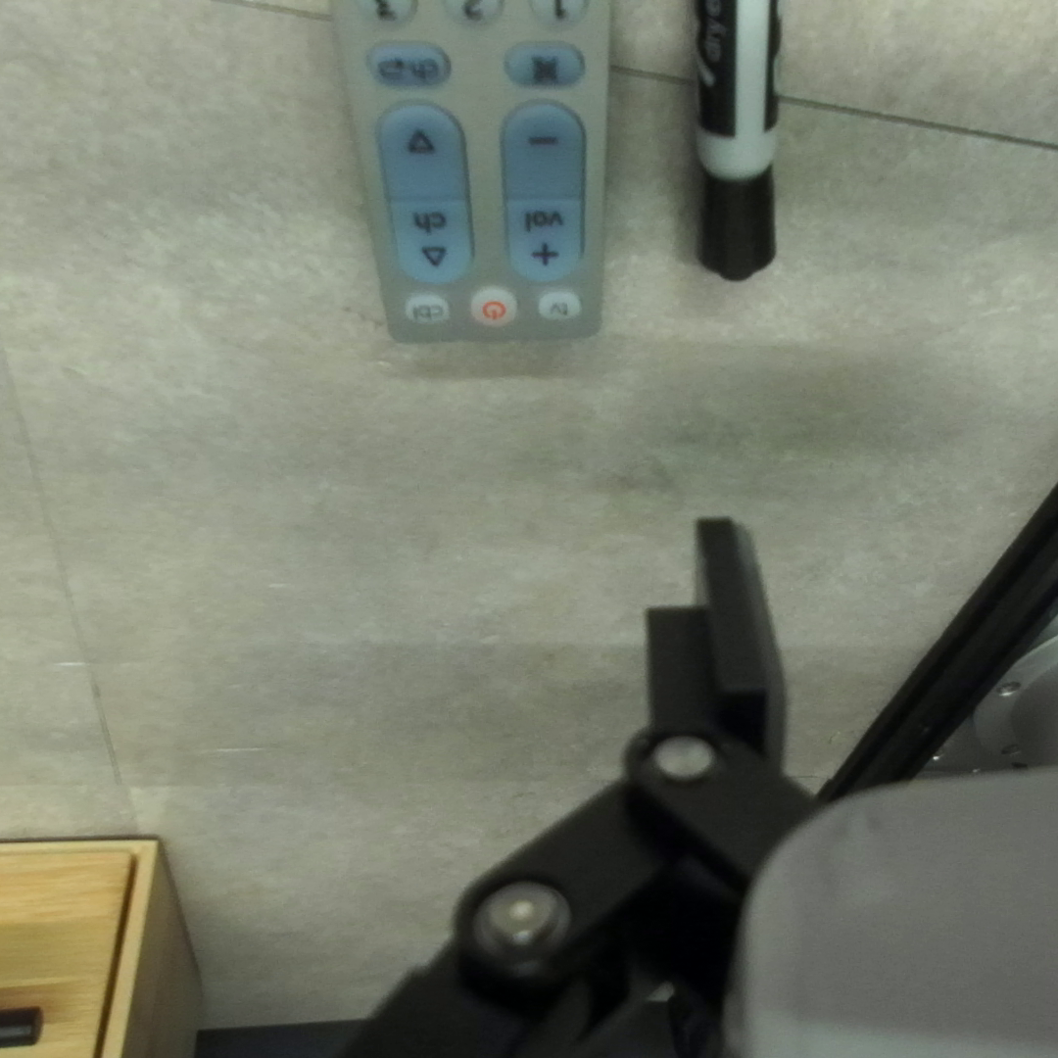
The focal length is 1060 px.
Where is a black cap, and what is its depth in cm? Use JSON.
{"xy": [738, 200], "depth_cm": 22.1}
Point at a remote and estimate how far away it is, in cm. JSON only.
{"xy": [476, 74], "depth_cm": 18.6}
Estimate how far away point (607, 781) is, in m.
0.450
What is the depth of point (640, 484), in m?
0.308
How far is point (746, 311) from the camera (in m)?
0.263
